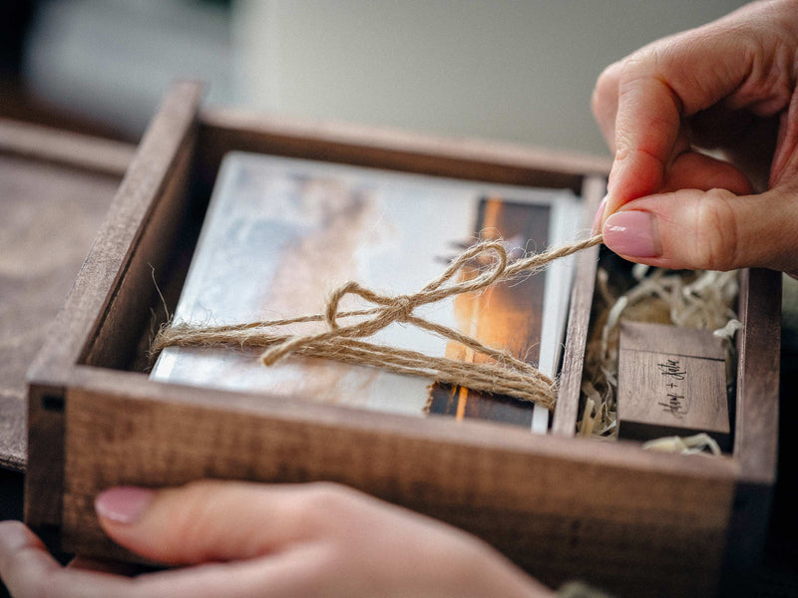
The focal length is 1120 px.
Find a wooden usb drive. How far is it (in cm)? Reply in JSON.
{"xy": [671, 383], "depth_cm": 28.8}
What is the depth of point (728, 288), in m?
0.33
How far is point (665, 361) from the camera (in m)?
0.29
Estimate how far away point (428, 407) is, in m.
0.28
